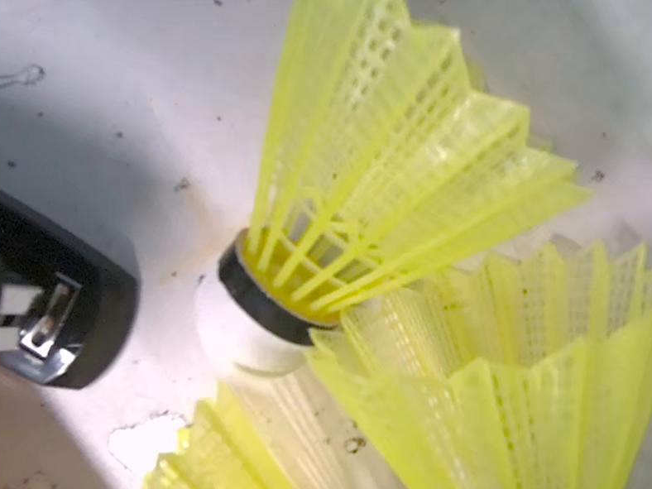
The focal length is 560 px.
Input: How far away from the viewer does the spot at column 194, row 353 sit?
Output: 0.143 m
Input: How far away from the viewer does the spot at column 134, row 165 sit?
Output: 0.151 m
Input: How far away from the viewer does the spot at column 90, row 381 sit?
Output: 0.148 m
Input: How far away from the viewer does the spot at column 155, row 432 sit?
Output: 0.144 m
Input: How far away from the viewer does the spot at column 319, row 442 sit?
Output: 0.133 m
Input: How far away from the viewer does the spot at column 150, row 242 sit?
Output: 0.149 m
